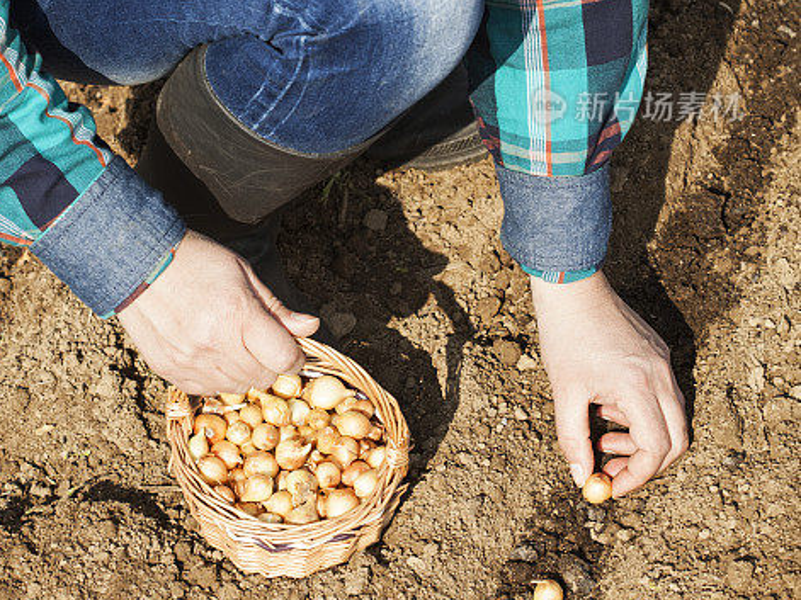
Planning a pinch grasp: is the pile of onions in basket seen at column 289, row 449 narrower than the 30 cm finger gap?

yep

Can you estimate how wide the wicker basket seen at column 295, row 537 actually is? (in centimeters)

18

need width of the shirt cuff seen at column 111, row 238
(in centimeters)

9

